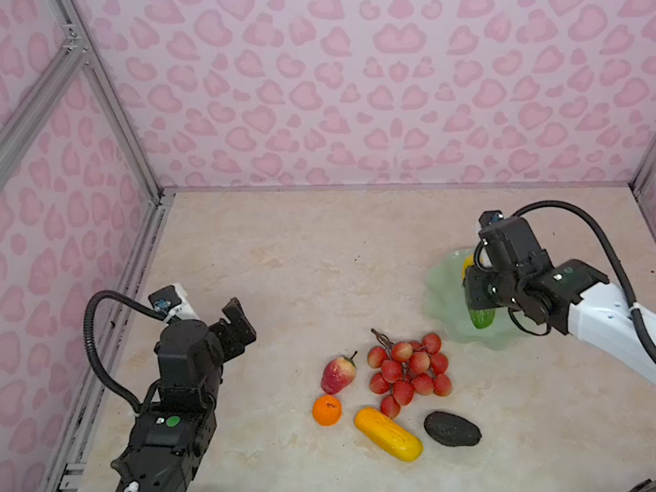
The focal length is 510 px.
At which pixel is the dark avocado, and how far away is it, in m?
(445, 427), 0.824 m
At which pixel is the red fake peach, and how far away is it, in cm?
(338, 373), 88.9 cm
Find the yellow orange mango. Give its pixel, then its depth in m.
(387, 432), 0.829 m
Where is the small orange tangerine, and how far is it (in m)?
(326, 409), 0.852 m
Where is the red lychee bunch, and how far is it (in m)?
(402, 370), 0.896 m
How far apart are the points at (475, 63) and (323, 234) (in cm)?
48.8
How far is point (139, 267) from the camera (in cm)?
112.4
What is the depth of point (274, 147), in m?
1.178
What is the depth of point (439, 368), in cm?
91.0
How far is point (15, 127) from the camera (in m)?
0.774
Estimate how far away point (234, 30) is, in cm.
96.9
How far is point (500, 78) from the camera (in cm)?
104.8
